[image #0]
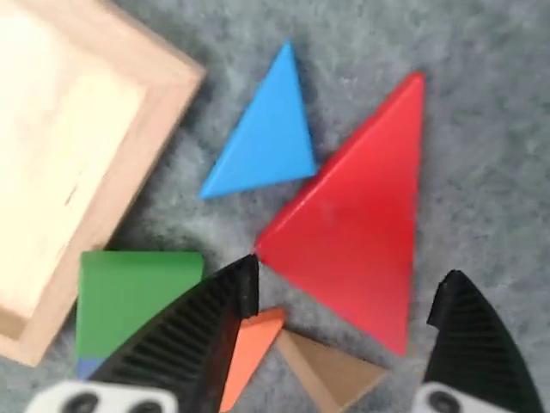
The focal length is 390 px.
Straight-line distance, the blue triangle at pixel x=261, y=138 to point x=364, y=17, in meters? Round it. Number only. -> 0.04
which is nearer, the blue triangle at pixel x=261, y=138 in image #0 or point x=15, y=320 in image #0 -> blue triangle at pixel x=261, y=138 in image #0
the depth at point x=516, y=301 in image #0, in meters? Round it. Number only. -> 0.13
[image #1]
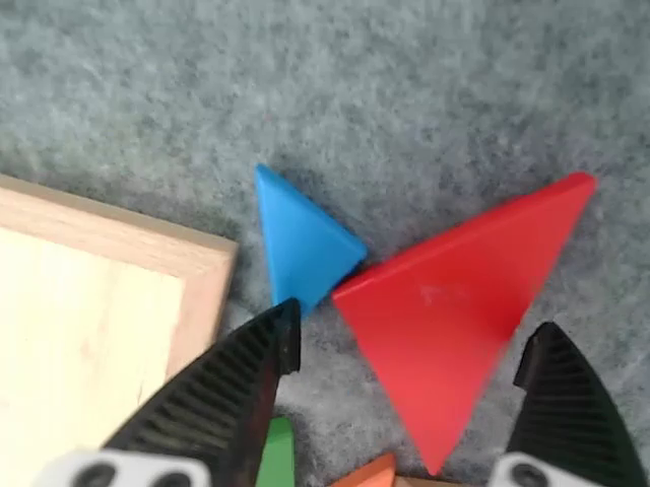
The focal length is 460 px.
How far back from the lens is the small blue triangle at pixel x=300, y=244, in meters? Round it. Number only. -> 0.11
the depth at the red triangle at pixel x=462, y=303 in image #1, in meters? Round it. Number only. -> 0.11
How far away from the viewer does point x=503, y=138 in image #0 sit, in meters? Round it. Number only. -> 0.11
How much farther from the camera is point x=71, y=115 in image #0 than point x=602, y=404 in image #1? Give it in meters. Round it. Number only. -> 0.02
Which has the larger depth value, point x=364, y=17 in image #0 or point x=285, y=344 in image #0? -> point x=285, y=344 in image #0
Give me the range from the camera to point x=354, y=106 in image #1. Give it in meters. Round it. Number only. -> 0.11
